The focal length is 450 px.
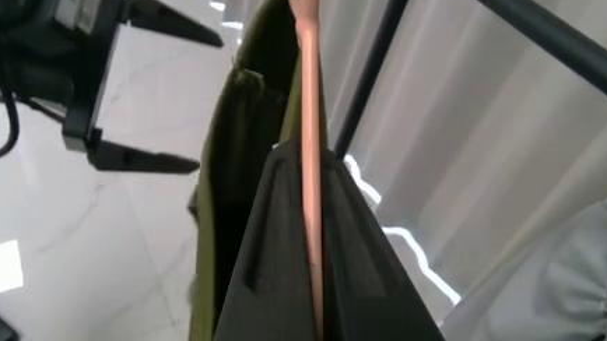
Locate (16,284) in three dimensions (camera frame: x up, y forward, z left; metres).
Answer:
(-0.323, 1.210, 0.812)

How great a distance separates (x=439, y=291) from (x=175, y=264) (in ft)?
2.867

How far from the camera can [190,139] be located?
179.3 cm

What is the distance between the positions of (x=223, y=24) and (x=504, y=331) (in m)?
2.162

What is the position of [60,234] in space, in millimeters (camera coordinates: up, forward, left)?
(-198, 1346, 754)

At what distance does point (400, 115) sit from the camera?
1.545 meters

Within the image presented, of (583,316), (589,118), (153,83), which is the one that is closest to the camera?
(583,316)

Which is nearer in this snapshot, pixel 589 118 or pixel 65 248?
pixel 589 118

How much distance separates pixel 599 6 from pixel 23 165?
1687 mm

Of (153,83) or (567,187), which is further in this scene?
(153,83)

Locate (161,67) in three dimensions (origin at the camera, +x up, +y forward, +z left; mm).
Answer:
(481, 2063, 663)

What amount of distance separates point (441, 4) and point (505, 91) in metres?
0.298

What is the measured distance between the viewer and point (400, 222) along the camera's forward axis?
169.3 centimetres

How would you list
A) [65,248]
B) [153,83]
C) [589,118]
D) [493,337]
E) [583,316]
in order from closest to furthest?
[583,316]
[493,337]
[589,118]
[65,248]
[153,83]

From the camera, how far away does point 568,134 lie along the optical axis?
109.7cm

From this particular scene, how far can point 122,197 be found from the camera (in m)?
1.495

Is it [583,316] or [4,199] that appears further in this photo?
[4,199]

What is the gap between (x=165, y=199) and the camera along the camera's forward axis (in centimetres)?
153.7

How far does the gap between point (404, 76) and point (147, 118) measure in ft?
3.355

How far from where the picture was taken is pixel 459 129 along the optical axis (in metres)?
1.368

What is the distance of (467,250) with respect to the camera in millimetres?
1451

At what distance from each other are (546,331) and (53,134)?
65.05 inches

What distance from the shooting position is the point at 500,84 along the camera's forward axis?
1.238 metres
